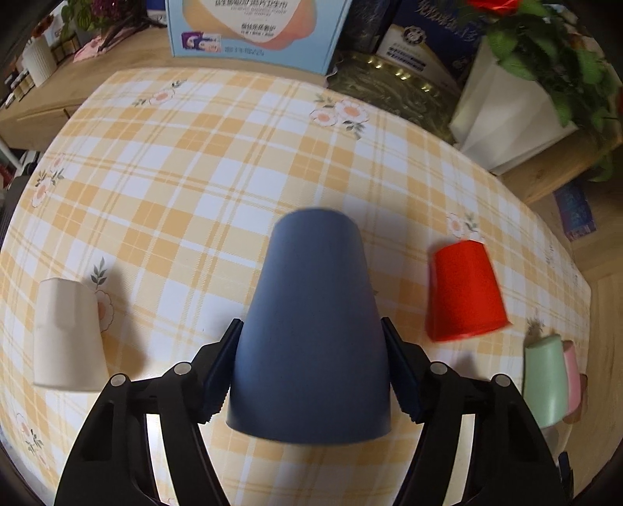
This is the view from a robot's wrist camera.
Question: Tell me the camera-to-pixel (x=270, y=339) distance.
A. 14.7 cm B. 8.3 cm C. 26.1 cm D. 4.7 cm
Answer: B.

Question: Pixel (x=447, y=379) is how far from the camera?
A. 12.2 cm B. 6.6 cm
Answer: B.

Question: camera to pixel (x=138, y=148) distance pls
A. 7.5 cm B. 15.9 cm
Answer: B.

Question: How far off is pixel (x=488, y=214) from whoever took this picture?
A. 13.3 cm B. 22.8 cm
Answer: B.

